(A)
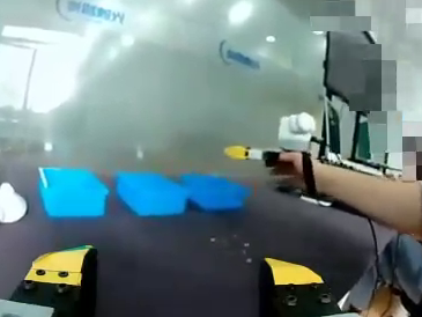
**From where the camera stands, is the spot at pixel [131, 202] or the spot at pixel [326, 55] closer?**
The spot at pixel [131, 202]

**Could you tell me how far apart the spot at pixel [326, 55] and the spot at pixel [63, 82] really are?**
91.8 centimeters

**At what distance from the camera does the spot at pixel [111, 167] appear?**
77.0 centimeters

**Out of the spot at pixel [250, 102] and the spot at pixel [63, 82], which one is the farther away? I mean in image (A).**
The spot at pixel [250, 102]

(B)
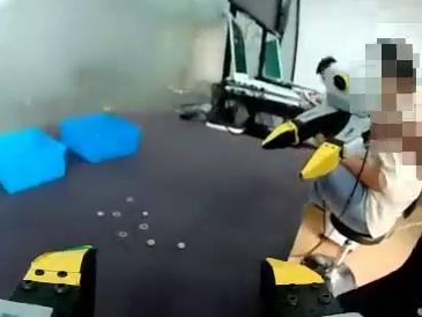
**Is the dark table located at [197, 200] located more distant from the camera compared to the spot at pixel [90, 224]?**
Yes

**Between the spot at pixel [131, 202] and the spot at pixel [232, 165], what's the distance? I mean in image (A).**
63.7 centimeters

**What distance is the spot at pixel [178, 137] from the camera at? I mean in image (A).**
89.6 centimeters

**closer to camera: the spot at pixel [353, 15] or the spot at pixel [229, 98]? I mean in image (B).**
The spot at pixel [229, 98]

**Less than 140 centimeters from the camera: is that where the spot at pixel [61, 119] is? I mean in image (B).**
Yes

